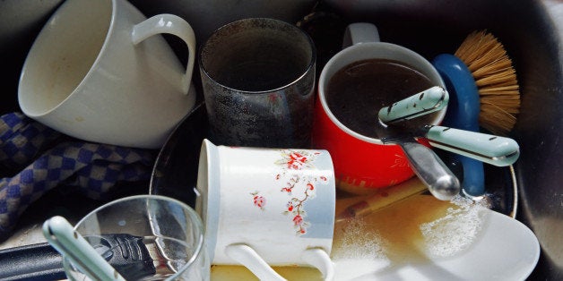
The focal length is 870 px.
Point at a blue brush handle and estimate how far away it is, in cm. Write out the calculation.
Position in the image: (463, 114)
Endpoints: (448, 54), (477, 195)
Size in the image = sqrt((477 - 448)^2 + (195 - 54)^2) = 144 px
Actual size: about 10.2 cm
Depth = focal length * actual size / size in the image = 870 * 10.2 / 144 = 61.6 cm
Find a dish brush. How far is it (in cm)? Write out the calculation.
Position in the image: (479, 95)
Endpoints: (479, 195), (482, 30)
Size in the image = sqrt((482 - 479)^2 + (195 - 30)^2) = 165 px
Actual size: about 11.7 cm
Depth = focal length * actual size / size in the image = 870 * 11.7 / 165 = 61.7 cm
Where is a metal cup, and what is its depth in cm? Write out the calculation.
Position in the image: (259, 83)
Endpoints: (249, 19), (268, 146)
Size in the image = sqrt((268 - 249)^2 + (146 - 19)^2) = 128 px
Actual size: about 8.7 cm
Depth = focal length * actual size / size in the image = 870 * 8.7 / 128 = 59.1 cm
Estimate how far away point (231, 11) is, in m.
0.657
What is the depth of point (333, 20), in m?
0.663
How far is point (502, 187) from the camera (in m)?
0.620
